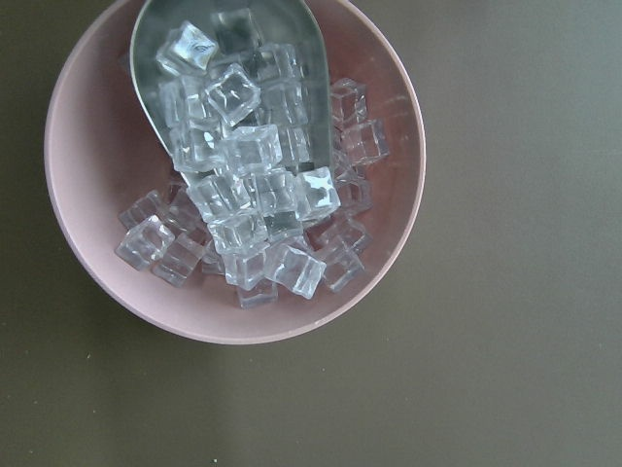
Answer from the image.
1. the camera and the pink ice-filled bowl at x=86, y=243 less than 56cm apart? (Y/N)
Y.
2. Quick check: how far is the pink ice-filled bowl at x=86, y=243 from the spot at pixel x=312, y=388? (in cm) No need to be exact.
Approximately 20cm.
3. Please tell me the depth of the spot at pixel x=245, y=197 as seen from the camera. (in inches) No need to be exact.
The spot at pixel x=245, y=197 sits about 10in away.
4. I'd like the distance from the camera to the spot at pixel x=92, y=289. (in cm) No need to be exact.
33cm, roughly.
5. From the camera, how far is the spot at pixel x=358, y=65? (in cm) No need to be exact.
I'd estimate 27cm.
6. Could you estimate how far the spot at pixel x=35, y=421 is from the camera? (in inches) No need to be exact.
Somewhere near 13in.
